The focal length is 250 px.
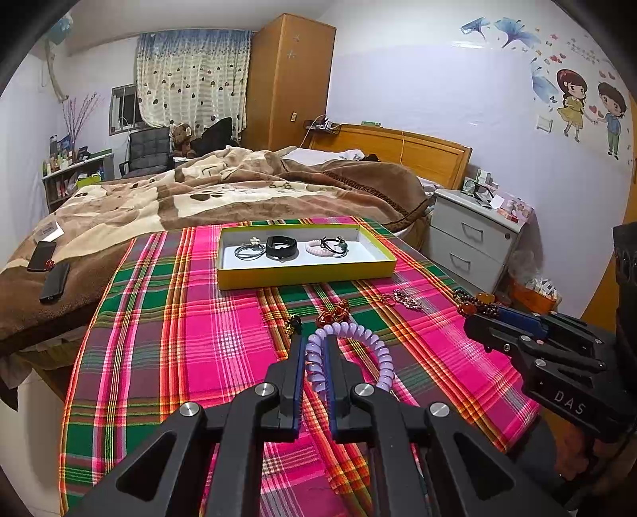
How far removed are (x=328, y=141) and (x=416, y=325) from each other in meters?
2.037

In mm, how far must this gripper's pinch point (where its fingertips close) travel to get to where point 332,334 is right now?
12

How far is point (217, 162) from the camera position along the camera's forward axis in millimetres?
1284

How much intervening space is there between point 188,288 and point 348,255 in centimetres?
28.2

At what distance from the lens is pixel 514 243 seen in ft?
2.299

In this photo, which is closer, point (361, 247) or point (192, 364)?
point (192, 364)

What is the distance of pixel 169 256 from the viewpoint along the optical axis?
38.5cm

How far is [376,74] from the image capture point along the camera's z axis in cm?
137.2

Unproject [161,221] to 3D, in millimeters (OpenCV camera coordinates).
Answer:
(-473, -174, 630)

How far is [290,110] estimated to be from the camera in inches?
70.56

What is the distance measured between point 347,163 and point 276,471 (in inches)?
52.00

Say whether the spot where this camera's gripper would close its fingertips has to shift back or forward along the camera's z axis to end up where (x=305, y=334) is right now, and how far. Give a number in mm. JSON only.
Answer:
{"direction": "forward", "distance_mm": 145}

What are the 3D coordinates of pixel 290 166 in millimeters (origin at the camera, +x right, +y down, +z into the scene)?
(-169, -733, 1478)

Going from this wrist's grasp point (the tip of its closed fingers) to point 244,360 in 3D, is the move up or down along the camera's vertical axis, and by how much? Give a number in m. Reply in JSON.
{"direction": "down", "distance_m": 0.050}

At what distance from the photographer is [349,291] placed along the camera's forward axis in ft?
1.172

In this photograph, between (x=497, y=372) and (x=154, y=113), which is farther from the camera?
(x=154, y=113)

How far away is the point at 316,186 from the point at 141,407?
1.099 metres

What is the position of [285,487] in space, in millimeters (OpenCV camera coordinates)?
(-23, 157, 132)

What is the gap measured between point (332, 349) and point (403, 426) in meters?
0.054

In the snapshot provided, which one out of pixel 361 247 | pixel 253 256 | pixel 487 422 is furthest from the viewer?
pixel 361 247

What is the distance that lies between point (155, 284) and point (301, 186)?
0.913 m

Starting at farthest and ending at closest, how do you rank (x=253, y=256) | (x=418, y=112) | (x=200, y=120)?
(x=200, y=120) → (x=418, y=112) → (x=253, y=256)

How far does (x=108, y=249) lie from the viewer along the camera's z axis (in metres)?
0.488

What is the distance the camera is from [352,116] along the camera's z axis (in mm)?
1710

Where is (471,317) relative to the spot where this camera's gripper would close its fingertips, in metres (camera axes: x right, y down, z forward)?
(0.107, -0.008, 0.012)

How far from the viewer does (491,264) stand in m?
0.794
